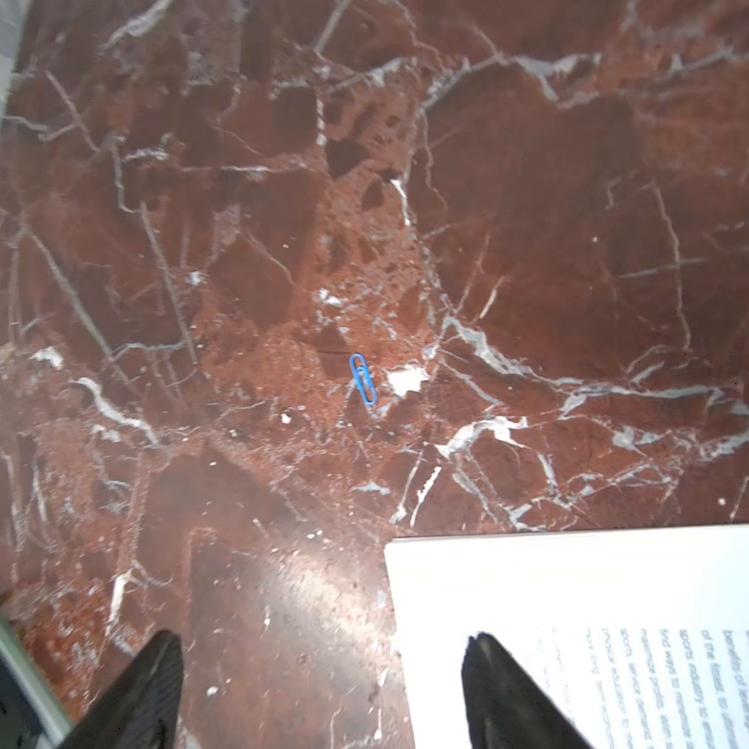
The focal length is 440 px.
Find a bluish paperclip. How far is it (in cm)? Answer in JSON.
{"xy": [362, 376], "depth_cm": 24.6}
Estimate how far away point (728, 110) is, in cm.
17.3
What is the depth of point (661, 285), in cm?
18.0
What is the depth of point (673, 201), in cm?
18.0
